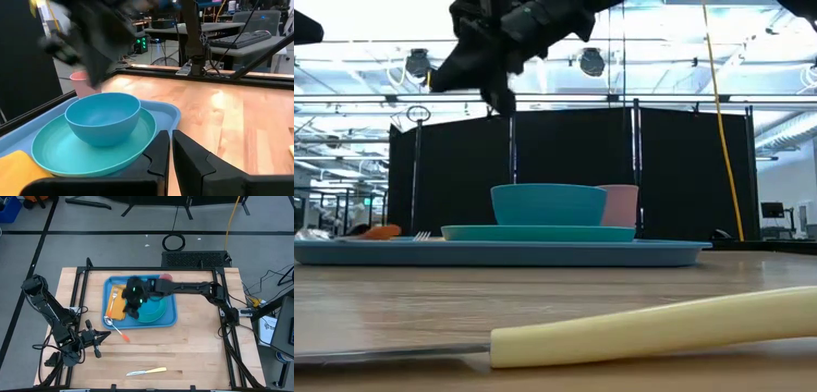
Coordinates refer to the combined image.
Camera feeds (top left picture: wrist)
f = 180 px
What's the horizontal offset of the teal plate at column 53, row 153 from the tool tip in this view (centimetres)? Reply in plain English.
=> That's 20.4 cm left.
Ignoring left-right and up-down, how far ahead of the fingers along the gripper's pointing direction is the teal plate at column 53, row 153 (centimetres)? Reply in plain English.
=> Roughly 21.1 cm ahead of the tips.
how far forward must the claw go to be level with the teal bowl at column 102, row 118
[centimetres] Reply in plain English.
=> It's 29.7 cm.
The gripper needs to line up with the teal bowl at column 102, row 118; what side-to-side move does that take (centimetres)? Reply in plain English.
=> Probably 12.5 cm left.
